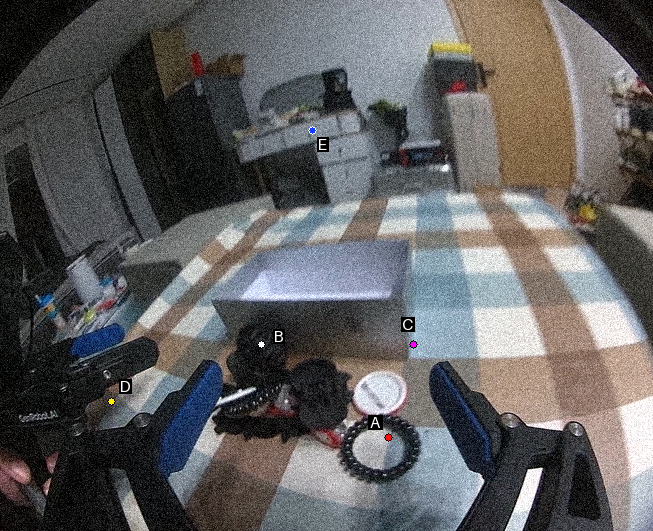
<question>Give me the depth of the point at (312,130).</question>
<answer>62.5 in</answer>
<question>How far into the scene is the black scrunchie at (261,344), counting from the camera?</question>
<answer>8.3 in</answer>
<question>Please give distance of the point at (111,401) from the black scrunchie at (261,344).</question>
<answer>9.6 in</answer>
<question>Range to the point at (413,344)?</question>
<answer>8.5 in</answer>
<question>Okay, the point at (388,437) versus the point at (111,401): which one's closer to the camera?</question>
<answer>the point at (388,437)</answer>
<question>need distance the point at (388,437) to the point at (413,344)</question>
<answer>3.5 in</answer>
